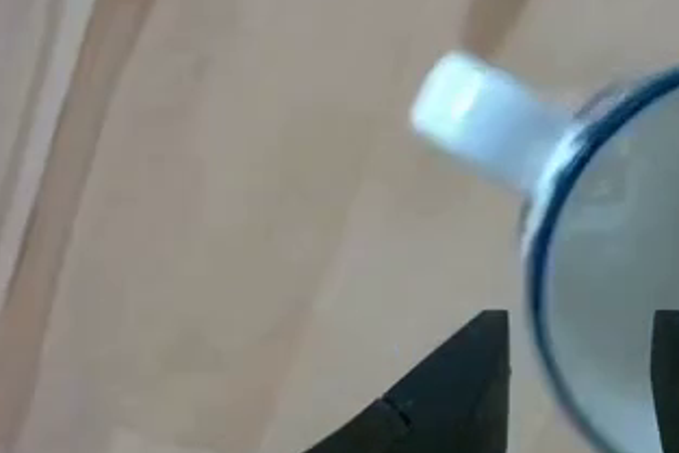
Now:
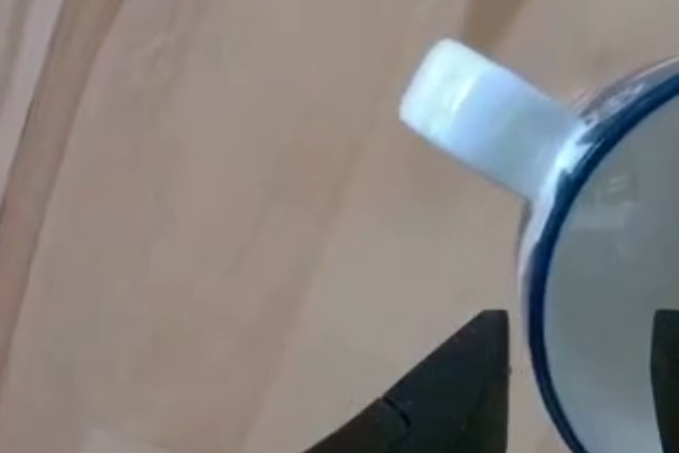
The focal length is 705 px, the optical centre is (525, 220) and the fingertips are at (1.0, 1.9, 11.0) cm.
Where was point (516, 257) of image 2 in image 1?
[518, 243]
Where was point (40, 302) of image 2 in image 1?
[68, 305]
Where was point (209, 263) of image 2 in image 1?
[228, 265]
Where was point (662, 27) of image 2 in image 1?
[649, 34]
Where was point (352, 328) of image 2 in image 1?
[363, 323]
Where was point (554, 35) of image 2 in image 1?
[549, 42]
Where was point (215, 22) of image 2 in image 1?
[233, 38]
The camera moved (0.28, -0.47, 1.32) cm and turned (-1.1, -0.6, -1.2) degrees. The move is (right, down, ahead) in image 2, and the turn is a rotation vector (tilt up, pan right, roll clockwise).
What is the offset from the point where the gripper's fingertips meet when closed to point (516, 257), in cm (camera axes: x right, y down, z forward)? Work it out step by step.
Match in image 1: (518, 243)
Lens distortion: small
Without the rotation = (518, 243) rotated by (1.1, 0.6, 1.2) degrees = (525, 229)
Shift in y = 229 - 257 = -28 px
Pixels from centre = 229 - 220 = 9 px
Depth = (focal length * move down - pixels from centre * move ahead) / shift = (705 * (-0.47) - 9 * 1.32) / (-28) = (-331.35 - 11.88) / (-28) = -343.23 / (-28) = 12.3 cm
Right of the camera = (x - centre x) * depth / focal length = (516 - 525) * 12.3 / 705 = -0.2 cm
Down from the camera = (y - centre y) * depth / focal length = (257 - 220) * 12.3 / 705 = 0.6 cm
Offset = (right, down, depth) - fingertips = (-0.2, 0.6, 12.3) - (1.0, 1.9, 11.0) = (-1.2, -1.3, 1.3) cm
Would closing now pinch that exact spot? no
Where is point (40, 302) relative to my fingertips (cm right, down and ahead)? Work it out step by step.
Match in image 1: (68, 305)
Lens distortion: small
Without the rotation = (68, 305) rotated by (1.1, 0.6, 1.2) degrees = (78, 281)
Shift in x = 78 - 40 = 38 px
Pixels from centre = 78 - 525 = -447 px
Depth = (focal length * move right - pixels from centre * move ahead) / shift = (705 * 0.28 - (-447) * 1.32) / 38 = (197.4 - (-590.04)) / 38 = 787.44 / 38 = 20.7 cm
Right of the camera ≈ -14.4 cm
Down from the camera ≈ 2.4 cm
Offset = (right, down, depth) - fingertips = (-14.4, 2.4, 20.7) - (1.0, 1.9, 11.0) = (-15.4, 0.5, 9.7) cm
Would closing now pinch that exact spot? no
